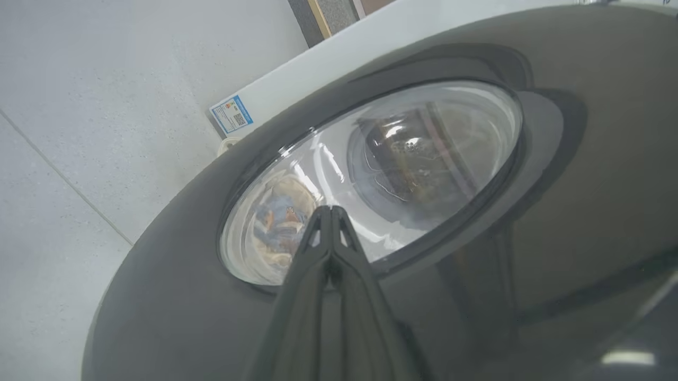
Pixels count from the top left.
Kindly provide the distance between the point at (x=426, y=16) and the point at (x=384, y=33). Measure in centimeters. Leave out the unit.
6.5
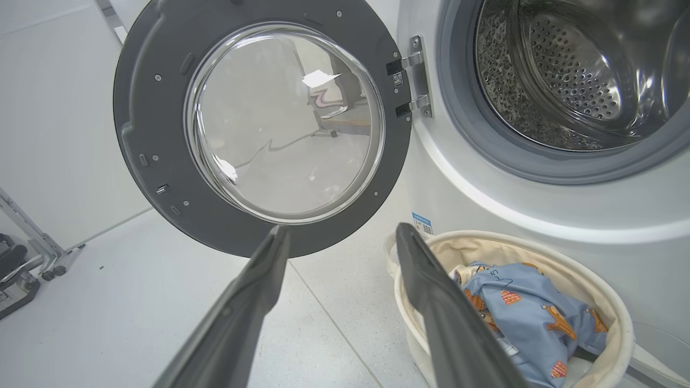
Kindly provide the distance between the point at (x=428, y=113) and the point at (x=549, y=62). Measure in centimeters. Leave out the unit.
36.1
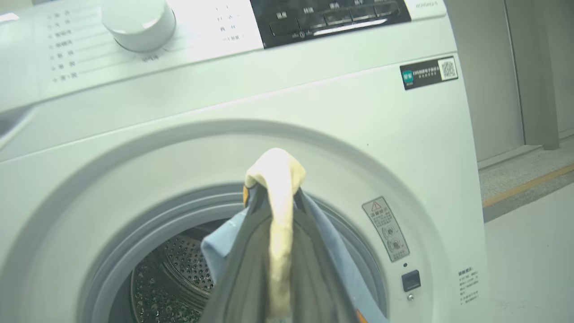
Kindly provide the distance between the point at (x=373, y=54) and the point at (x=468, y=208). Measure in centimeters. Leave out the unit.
19.8
